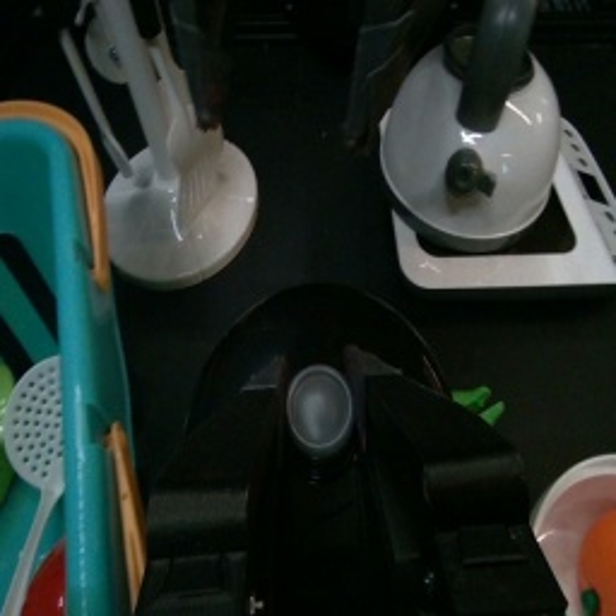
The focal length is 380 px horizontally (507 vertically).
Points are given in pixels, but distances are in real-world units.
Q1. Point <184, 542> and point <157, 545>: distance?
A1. 0.005 m

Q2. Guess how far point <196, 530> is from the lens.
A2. 0.069 m

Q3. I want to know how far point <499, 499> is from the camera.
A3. 0.071 m

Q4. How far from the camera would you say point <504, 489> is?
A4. 0.071 m

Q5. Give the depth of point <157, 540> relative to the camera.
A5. 0.069 m

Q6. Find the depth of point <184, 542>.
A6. 0.069 m

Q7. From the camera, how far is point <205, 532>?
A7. 0.069 m

